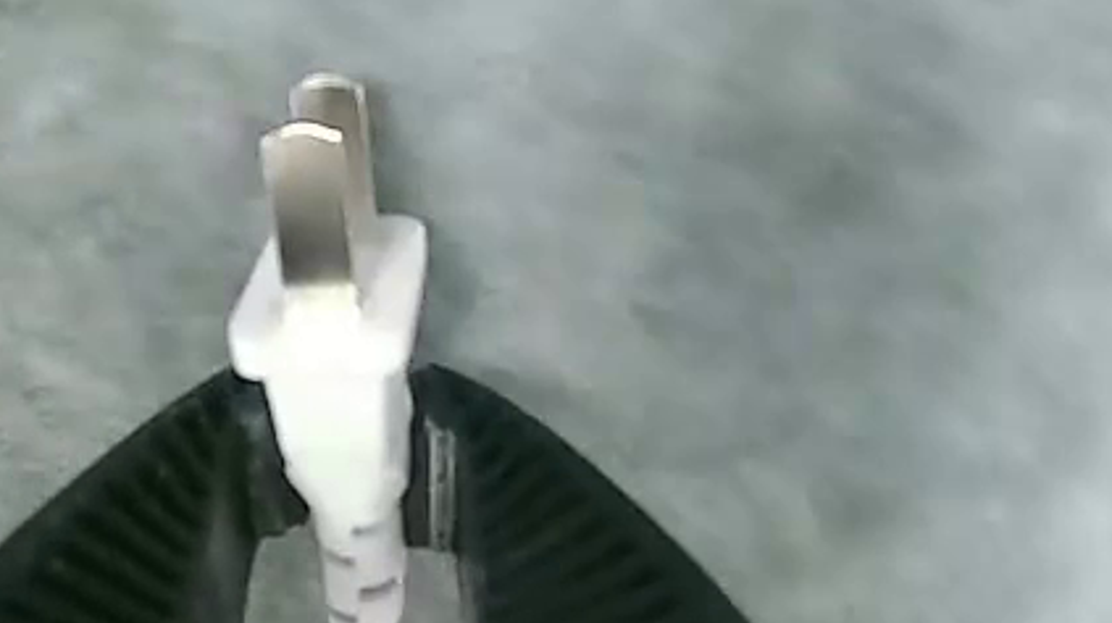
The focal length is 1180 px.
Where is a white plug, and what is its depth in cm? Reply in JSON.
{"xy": [324, 322], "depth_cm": 10.9}
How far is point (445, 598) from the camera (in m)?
0.14
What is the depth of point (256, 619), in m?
0.15
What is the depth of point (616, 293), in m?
0.13
